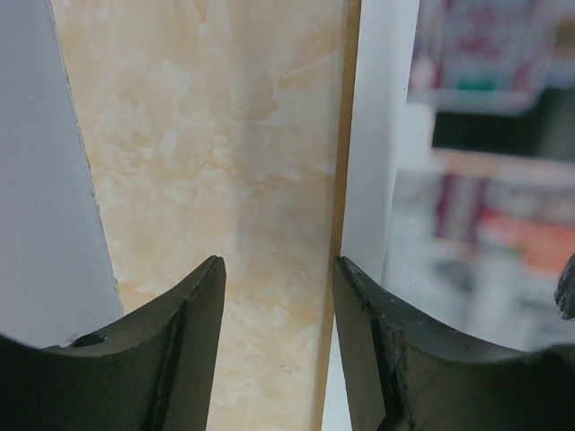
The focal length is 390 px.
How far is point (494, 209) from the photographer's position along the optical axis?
4.97 inches

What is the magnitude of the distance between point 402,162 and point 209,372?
0.303ft

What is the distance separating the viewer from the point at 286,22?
0.13 metres

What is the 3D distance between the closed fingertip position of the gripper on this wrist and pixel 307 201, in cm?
2.8

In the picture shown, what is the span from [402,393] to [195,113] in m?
0.13

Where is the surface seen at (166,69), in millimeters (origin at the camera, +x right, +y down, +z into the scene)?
(-51, -61, 161)

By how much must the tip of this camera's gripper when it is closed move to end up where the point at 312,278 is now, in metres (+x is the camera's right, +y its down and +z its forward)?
(0.014, 0.007, 0.016)

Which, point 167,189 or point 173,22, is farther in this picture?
point 167,189

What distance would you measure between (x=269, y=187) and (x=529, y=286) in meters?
0.10

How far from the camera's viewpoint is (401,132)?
0.427ft

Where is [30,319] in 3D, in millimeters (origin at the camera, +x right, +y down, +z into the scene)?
(-163, 66, 240)

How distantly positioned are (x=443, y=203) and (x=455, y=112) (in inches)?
1.18

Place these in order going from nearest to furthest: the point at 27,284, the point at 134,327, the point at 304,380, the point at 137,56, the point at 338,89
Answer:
1. the point at 134,327
2. the point at 338,89
3. the point at 137,56
4. the point at 304,380
5. the point at 27,284

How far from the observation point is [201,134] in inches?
6.46

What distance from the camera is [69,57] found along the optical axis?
0.592ft

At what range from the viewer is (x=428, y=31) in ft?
0.39

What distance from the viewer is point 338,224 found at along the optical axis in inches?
5.96

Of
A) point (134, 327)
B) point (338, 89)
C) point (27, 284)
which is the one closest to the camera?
point (134, 327)

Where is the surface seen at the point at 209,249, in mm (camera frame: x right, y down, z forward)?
(-37, 16, 183)

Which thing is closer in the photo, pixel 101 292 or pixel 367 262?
pixel 367 262

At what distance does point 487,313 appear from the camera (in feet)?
0.45

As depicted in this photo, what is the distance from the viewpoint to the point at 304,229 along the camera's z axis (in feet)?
0.52

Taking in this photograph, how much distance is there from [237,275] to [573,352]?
0.514ft

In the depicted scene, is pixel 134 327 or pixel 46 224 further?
pixel 46 224

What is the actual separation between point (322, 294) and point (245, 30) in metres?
0.11

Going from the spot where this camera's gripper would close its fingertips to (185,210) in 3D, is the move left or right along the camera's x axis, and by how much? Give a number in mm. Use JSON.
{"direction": "left", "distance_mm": 45}

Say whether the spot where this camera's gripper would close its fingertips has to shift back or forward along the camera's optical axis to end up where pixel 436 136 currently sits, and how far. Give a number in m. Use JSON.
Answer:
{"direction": "back", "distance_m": 0.023}
